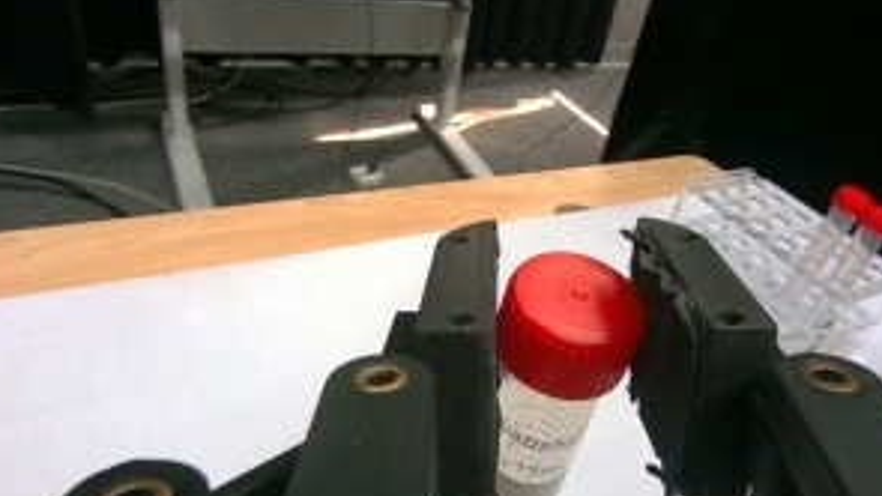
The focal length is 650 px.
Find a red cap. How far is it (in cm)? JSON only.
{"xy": [569, 321], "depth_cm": 9.2}
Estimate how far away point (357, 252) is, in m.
0.468
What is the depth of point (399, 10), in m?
1.780
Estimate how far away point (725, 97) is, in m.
1.534
